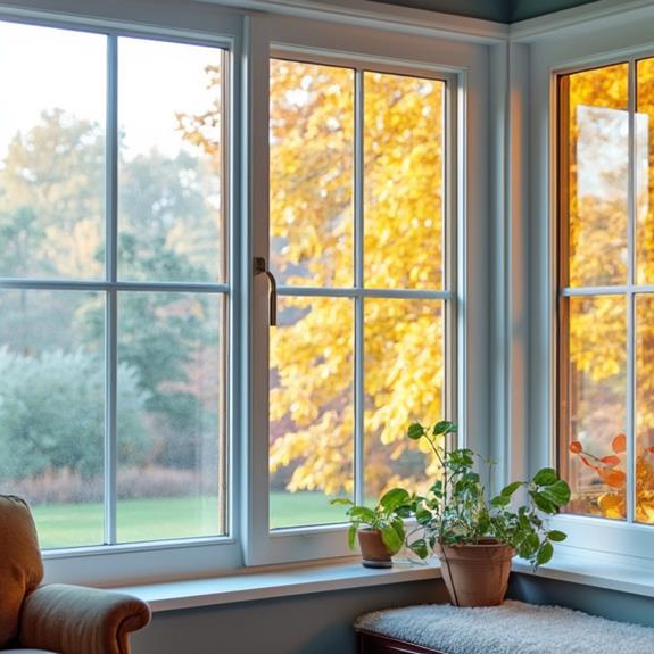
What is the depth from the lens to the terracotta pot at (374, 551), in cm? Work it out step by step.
Edge pixels: (374, 529), (374, 568)
Physical span across the view ≈ 11.9 cm
Span in the image = 568 − 529 = 39 px
Focal length ≈ 1290 px
Distance = focal length × physical span / span in the image = 1290 × 11.9 / 39 = 393.6 cm
